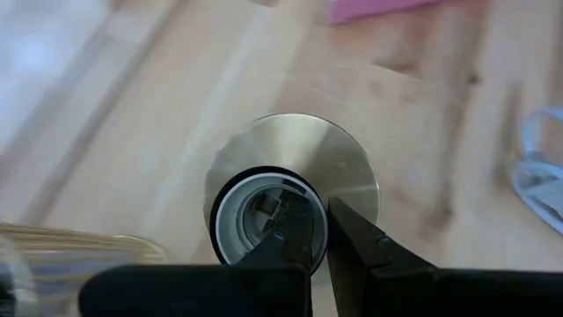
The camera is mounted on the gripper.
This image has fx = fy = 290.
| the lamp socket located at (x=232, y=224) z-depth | 10.7 cm |
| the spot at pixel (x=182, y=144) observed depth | 20.4 cm |
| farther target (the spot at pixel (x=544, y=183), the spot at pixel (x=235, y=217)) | the spot at pixel (x=544, y=183) |
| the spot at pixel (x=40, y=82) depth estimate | 22.6 cm |
